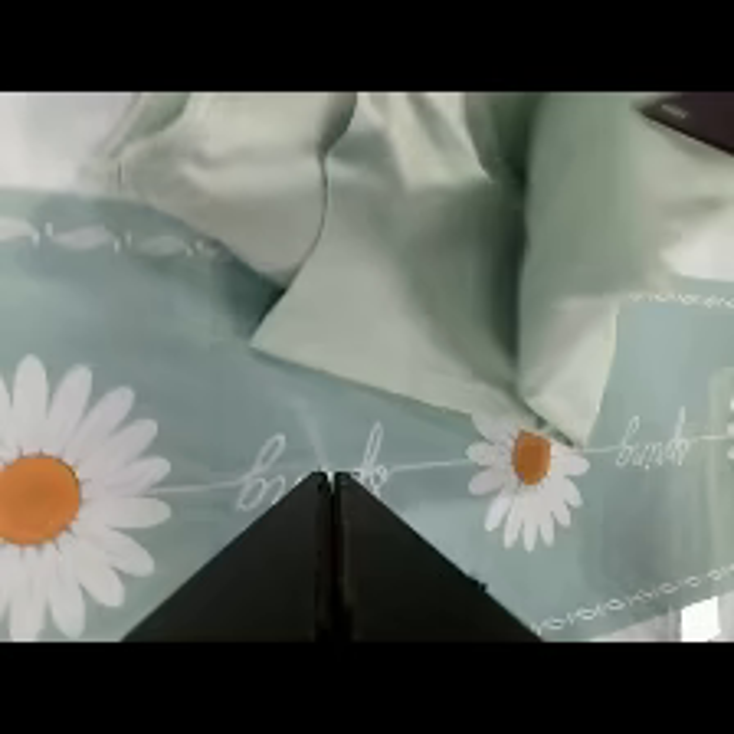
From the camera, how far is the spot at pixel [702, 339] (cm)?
The depth is 64.3 cm.
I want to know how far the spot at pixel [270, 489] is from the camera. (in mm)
It's roughly 390 mm from the lens.
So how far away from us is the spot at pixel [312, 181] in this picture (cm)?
Maybe 41.0 cm.
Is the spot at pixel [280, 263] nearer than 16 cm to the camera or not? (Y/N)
N
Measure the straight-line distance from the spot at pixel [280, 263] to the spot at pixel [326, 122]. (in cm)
They're about 8.3 cm apart.
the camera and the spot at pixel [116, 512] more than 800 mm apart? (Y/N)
N
